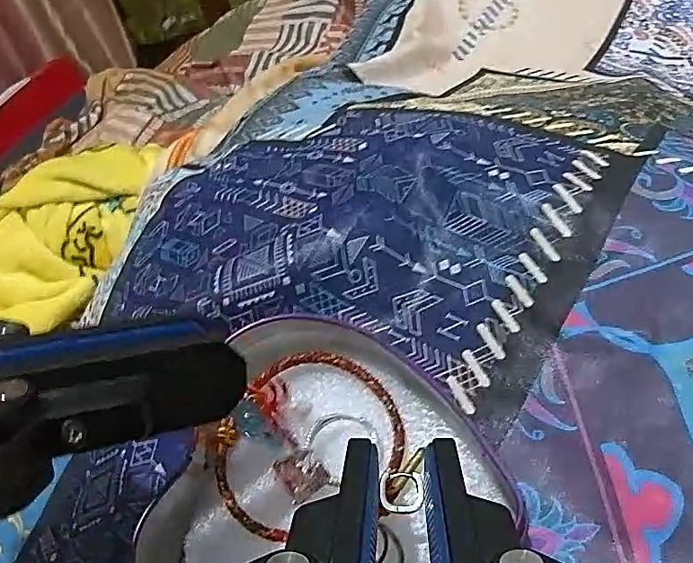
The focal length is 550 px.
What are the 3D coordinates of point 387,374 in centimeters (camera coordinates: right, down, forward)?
(1.2, 2.6, 15.6)

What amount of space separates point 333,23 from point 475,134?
75.2 centimetres

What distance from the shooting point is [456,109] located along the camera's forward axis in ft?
0.81

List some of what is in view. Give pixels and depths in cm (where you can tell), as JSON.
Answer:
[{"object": "red-gold bangle", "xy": [381, 397]}, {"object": "yellow blanket", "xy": [48, 240], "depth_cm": 41.7}, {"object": "small gold ring", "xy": [404, 492]}, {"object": "plate", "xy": [165, 537], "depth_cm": 13.4}]

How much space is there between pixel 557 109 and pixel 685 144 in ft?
0.21

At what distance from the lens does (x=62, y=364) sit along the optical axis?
0.301 ft

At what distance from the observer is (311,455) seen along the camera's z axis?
0.15m

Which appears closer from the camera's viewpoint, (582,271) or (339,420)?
(339,420)

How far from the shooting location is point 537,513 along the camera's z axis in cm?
14.0

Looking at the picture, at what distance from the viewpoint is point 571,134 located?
21.6 cm

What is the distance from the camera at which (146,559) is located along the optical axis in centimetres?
12.5

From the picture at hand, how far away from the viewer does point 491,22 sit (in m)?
0.44

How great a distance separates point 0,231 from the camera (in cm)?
42.3

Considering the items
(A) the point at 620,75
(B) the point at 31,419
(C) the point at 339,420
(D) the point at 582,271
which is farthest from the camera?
(A) the point at 620,75

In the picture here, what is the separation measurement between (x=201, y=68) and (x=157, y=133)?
27.8 cm

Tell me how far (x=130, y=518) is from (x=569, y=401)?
0.15m

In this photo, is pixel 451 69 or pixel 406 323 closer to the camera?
pixel 406 323

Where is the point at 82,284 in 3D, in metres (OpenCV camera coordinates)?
(-0.207, 0.000, 0.400)
